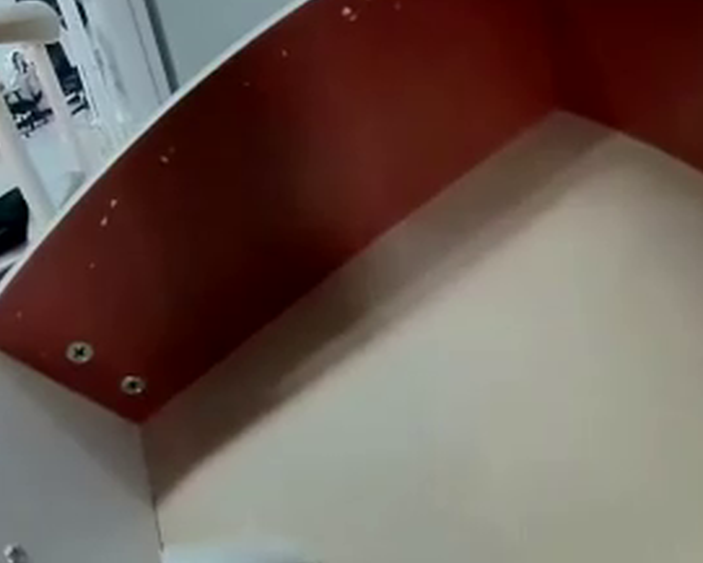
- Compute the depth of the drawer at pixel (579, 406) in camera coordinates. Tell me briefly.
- The camera is 11.4 centimeters from the drawer at pixel (579, 406).
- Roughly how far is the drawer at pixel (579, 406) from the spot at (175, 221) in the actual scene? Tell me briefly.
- roughly 14.6 centimeters
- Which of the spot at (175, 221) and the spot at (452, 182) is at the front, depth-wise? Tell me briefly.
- The spot at (175, 221).
